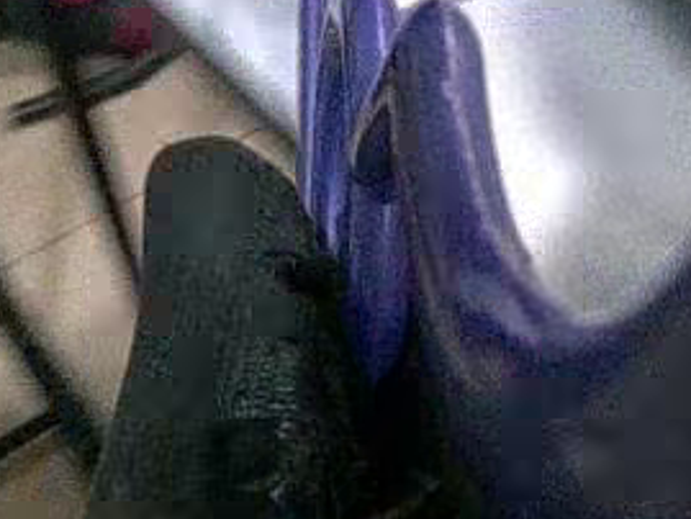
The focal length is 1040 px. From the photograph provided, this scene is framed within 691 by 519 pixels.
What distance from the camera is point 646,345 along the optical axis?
0.068 metres

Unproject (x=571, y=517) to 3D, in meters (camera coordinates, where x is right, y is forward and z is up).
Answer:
(0.014, 0.070, -0.016)

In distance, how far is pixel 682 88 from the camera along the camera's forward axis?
7.60 inches

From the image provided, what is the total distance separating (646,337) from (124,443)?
33 mm

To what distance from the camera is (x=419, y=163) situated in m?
0.072

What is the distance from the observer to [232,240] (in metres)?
0.074

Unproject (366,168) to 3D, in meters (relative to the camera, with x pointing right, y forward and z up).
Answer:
(0.001, 0.087, 0.008)

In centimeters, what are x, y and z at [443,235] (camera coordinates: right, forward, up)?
(0.6, 7.1, 0.2)

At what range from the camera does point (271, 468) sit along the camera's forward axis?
2.46 inches

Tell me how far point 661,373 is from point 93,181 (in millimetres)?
677

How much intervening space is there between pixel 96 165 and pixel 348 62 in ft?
2.064

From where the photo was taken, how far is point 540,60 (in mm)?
199

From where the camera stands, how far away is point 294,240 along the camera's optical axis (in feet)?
0.252

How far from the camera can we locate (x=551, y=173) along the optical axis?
0.611 feet

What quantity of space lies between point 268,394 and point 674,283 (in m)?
0.028

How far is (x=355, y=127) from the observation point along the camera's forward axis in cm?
8.9
